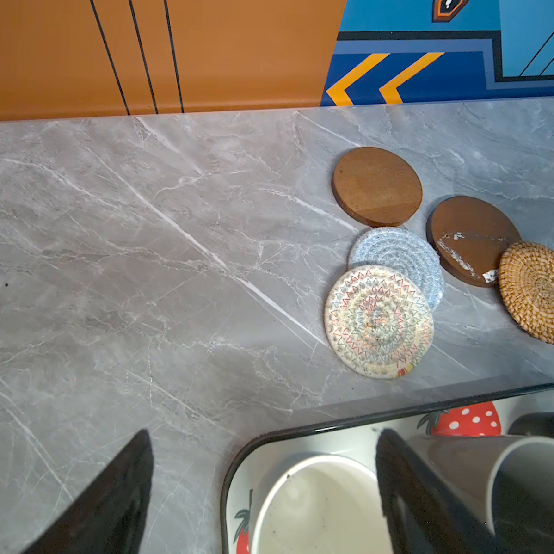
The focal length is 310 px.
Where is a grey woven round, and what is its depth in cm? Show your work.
Pixel: (396, 248)
Edges: (358, 239), (444, 282)
Size in the image = sqrt((444 - 358)^2 + (282 - 239)^2) = 96 px
Real size: about 10.2 cm
Distance = focal length * real size / size in the image = 310 * 10.2 / 96 = 32.9 cm
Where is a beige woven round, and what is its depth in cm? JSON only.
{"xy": [544, 296], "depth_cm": 33.7}
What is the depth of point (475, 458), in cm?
18.1
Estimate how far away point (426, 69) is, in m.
0.452
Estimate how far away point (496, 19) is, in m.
0.409
